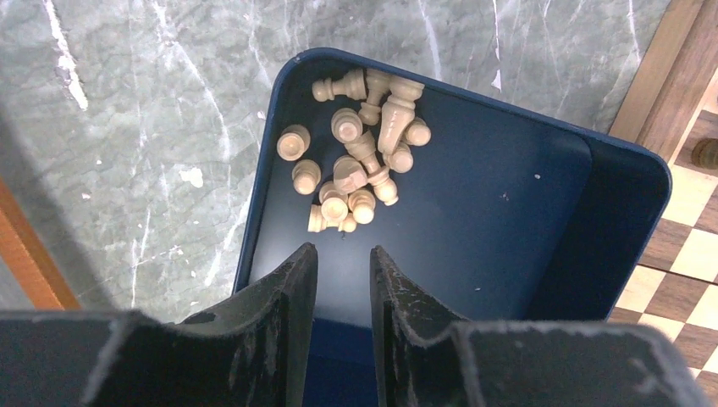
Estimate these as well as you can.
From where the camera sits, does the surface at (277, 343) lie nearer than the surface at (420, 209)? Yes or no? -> Yes.
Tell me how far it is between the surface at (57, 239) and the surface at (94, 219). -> 27 mm.
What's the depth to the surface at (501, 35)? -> 196 mm.
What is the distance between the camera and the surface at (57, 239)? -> 217 mm.
